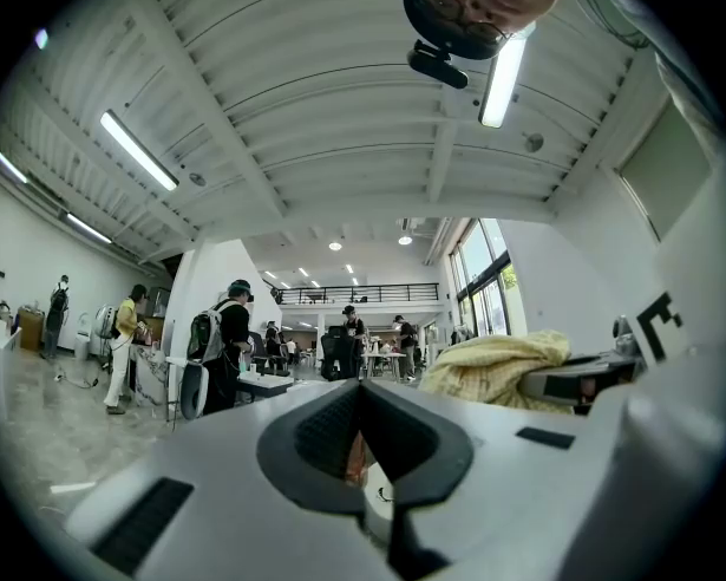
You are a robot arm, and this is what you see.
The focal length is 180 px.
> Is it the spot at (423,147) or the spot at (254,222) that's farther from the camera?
spot at (254,222)
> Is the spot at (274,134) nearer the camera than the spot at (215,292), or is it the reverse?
spot at (274,134)
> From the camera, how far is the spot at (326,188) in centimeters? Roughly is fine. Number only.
199
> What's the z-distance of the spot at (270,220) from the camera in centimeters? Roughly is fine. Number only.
222
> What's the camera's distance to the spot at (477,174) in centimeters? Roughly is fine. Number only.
169
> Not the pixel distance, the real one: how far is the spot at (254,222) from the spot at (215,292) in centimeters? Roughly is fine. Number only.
217
